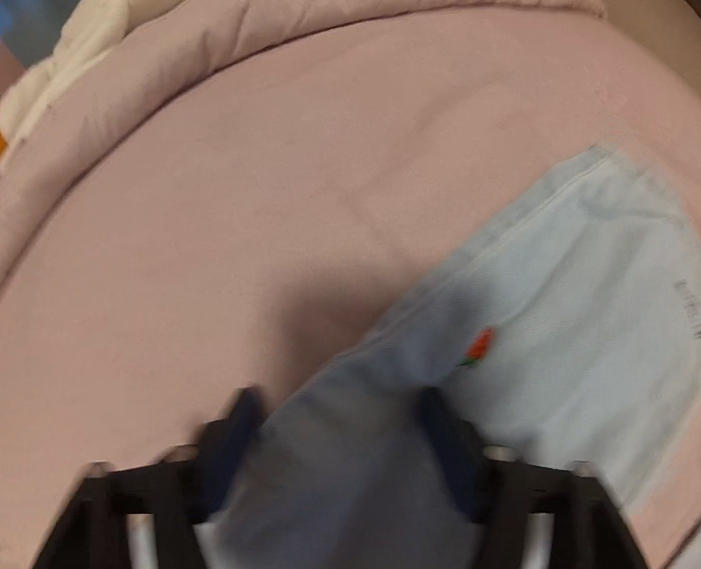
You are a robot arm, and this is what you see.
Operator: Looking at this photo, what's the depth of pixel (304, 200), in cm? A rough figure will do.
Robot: Its depth is about 13 centimeters.
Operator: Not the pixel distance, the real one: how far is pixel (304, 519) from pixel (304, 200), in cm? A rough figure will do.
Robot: I get 13 centimeters.
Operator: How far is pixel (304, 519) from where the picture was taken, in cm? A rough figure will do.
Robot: 8 centimeters, roughly.
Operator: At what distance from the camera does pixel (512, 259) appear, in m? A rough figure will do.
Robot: Somewhere near 0.10 meters.
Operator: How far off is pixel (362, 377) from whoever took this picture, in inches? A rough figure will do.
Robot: It's about 4 inches away.
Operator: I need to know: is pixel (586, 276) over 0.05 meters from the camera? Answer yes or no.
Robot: yes
